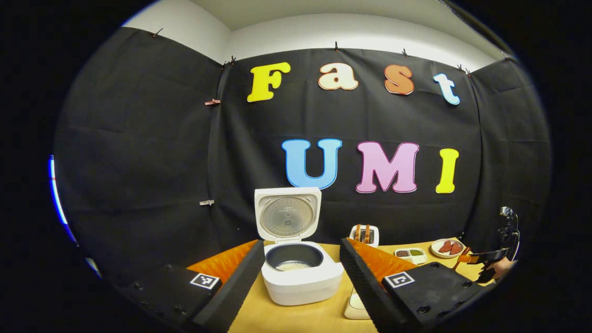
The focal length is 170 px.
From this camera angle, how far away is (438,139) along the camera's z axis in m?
0.704

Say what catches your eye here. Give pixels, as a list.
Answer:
- desk (297,324)
- small white container (354,306)

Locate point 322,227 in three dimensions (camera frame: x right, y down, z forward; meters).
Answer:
(0.152, 0.392, 0.887)

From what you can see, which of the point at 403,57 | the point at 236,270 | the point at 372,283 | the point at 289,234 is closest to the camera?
the point at 372,283

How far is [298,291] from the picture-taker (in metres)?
0.314

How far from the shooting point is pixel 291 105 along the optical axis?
2.971ft

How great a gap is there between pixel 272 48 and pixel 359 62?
630 millimetres

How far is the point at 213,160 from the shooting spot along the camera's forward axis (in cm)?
99.7

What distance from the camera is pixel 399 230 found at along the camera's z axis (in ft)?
2.555

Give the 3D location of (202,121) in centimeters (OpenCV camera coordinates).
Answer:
(-60.7, -32.6, 93.3)

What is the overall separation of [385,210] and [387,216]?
0.049 m

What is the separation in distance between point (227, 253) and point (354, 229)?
0.703 metres

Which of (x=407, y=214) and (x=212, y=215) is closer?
(x=407, y=214)

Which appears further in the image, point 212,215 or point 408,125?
point 212,215

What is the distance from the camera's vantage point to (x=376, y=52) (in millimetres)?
747

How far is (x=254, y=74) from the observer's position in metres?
0.950

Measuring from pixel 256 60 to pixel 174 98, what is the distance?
638 millimetres

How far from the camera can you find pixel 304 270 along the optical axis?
1.220 feet
